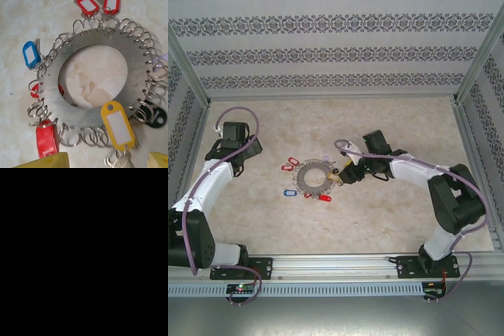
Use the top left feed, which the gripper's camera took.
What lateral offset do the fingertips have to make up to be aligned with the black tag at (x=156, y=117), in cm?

Right by 4.9 cm.

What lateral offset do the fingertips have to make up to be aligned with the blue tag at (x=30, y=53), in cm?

Left by 11.2 cm.

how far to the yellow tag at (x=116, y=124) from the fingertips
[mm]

63 mm.

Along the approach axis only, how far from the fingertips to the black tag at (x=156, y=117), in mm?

71 mm.

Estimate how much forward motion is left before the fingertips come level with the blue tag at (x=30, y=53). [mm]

175 mm.

